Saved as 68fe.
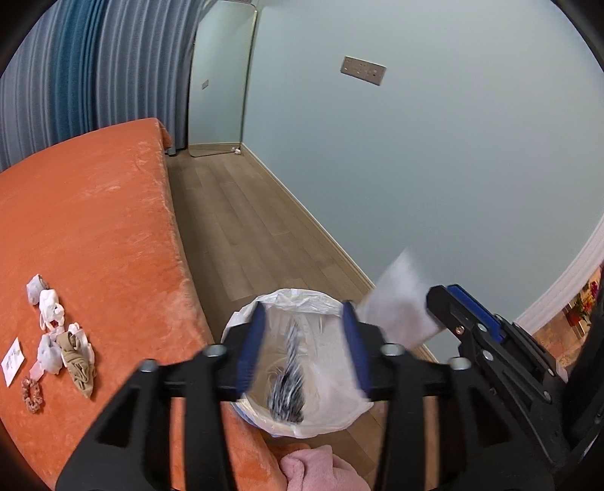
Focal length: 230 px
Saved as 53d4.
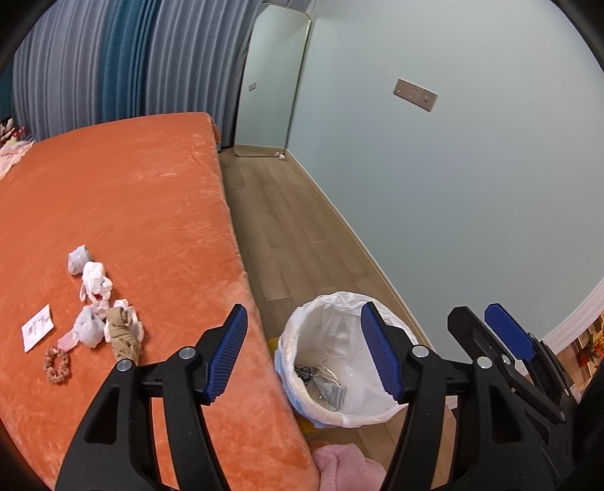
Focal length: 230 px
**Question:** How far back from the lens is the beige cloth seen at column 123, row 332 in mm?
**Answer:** 251 millimetres.

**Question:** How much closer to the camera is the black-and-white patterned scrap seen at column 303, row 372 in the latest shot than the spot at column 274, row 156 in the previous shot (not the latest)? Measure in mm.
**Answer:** 1040 millimetres.

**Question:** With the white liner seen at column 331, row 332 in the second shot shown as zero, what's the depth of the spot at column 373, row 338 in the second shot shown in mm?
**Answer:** -383 millimetres.

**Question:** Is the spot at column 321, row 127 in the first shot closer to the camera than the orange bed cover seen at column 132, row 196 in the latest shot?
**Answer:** No.

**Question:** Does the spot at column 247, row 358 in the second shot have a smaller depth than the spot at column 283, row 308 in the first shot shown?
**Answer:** Yes.

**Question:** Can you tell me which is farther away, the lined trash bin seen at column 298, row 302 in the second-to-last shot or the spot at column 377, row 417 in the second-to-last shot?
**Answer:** The spot at column 377, row 417 in the second-to-last shot.

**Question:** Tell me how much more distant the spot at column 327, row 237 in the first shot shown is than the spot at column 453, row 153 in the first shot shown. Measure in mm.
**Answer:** 647 millimetres.

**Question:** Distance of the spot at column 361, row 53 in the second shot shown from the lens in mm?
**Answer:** 1010 millimetres.

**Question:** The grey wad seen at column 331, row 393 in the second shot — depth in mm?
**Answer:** 466 millimetres.

